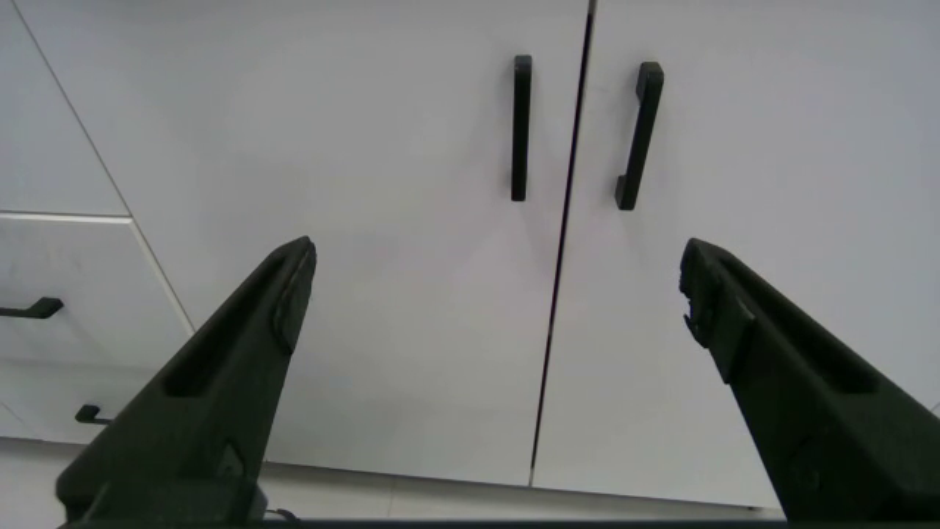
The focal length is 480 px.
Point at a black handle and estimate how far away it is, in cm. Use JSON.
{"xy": [651, 78], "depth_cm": 32.4}
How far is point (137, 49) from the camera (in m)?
0.344
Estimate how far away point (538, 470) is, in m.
0.702
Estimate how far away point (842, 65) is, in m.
0.327
